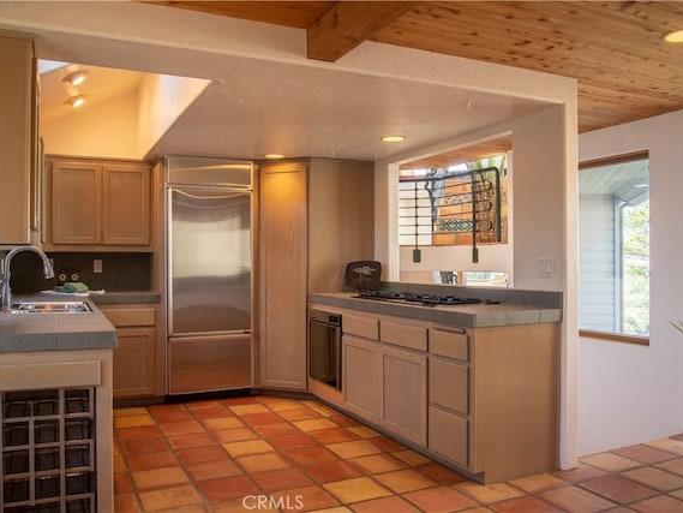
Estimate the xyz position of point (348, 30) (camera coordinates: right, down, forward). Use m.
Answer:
(0.03, -0.89, 2.36)

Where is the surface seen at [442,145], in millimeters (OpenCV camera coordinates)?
(732, -802, 4331)

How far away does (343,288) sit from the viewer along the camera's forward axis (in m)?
5.19

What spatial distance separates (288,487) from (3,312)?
5.91 ft

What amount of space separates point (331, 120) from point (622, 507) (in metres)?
2.62

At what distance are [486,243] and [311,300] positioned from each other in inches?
74.3

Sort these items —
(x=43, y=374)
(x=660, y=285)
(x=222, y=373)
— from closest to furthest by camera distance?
(x=43, y=374), (x=660, y=285), (x=222, y=373)

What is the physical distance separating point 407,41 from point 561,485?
2.36 m

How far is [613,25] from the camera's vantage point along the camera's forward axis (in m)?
2.63

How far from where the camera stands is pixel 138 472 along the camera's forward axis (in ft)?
10.7

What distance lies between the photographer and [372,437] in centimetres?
392

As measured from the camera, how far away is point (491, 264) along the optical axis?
18.7 ft

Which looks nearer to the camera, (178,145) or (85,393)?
(85,393)

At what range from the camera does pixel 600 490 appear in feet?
9.86

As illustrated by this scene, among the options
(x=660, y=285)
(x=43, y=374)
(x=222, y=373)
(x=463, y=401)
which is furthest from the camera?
(x=222, y=373)

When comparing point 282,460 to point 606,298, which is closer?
point 282,460

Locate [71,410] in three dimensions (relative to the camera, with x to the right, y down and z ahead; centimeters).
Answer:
(-113, 64, 250)

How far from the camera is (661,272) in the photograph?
4.12 meters

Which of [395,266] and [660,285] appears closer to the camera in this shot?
[660,285]

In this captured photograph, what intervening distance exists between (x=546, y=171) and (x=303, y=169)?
226cm

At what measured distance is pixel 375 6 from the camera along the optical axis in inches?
87.0

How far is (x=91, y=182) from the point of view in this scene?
5.05 metres

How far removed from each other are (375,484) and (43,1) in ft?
8.71
